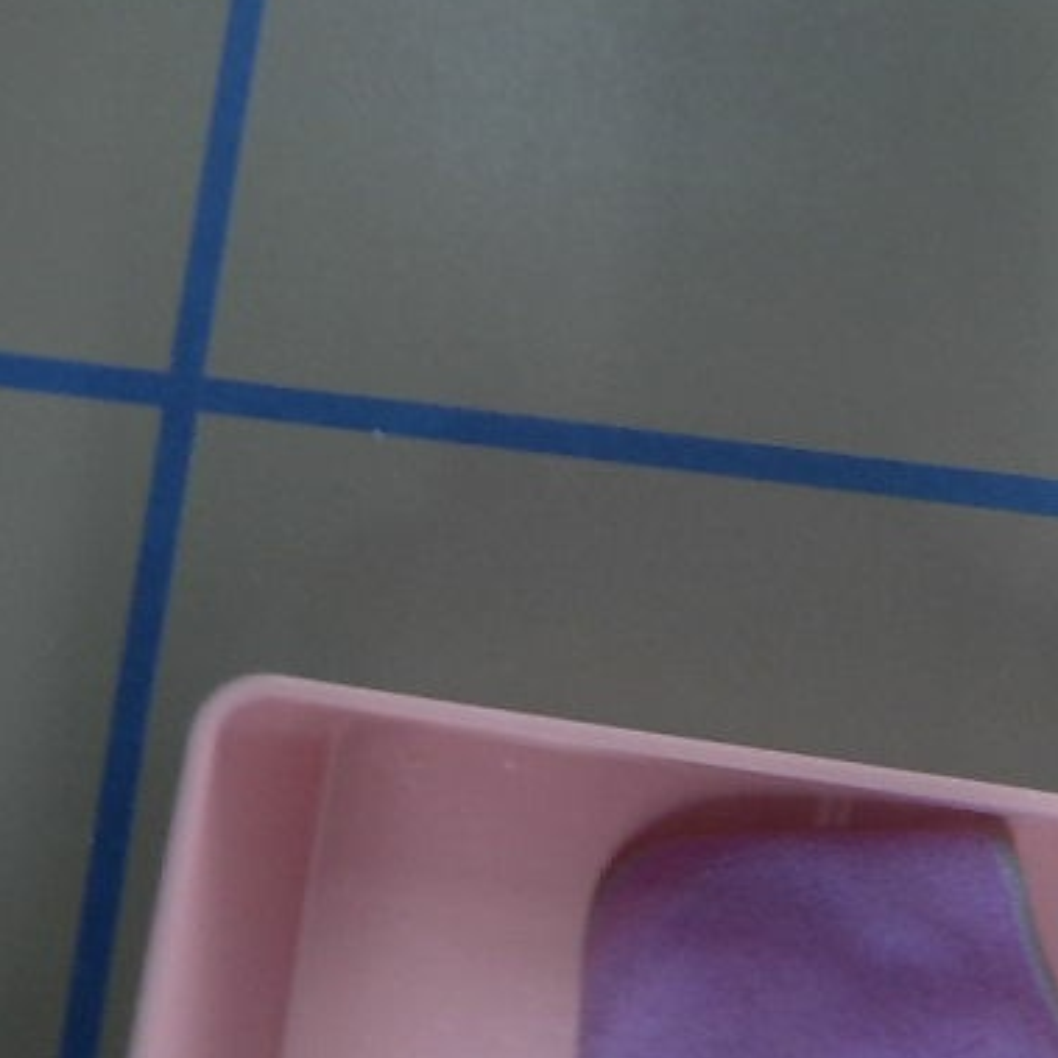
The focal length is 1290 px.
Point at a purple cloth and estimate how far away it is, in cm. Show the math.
Location: (816, 1000)
Edges: (584, 999), (1056, 999)
Apparent span = 1056 - 584 = 472 px
Physical span ≈ 12.4 cm
Depth = focal length × physical span / apparent span = 1290 × 12.4 / 472 = 33.9 cm
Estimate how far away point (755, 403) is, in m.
0.36
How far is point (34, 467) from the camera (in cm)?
36.6
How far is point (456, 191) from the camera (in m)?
0.37
